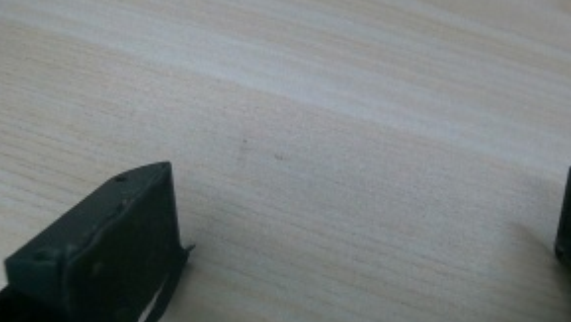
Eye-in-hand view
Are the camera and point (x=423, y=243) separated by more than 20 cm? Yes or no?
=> no
